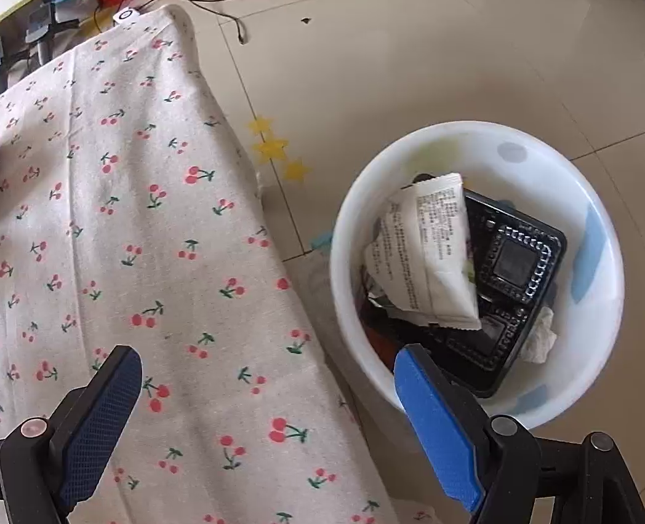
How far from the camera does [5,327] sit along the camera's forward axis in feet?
0.589

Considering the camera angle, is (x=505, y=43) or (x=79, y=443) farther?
(x=505, y=43)

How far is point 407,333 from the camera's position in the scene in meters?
0.275

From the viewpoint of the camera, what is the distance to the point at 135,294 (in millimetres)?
184

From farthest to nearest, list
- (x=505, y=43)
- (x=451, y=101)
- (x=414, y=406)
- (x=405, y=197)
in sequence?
1. (x=505, y=43)
2. (x=451, y=101)
3. (x=405, y=197)
4. (x=414, y=406)

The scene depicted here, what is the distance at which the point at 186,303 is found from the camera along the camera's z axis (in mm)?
186

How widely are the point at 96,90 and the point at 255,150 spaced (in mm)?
360

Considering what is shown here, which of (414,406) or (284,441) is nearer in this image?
(414,406)

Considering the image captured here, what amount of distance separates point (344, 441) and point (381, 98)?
23.12 inches

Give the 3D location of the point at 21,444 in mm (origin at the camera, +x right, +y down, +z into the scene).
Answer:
(-61, 40, 53)

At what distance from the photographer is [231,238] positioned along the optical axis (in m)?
0.197

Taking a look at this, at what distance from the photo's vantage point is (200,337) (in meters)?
0.180

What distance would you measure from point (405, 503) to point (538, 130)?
2.048ft

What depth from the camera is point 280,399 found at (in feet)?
0.556

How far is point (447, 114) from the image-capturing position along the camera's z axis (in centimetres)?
59.8

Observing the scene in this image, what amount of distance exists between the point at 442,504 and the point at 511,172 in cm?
41.3

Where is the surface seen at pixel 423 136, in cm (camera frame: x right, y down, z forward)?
(6.5, -7.7, 22.1)
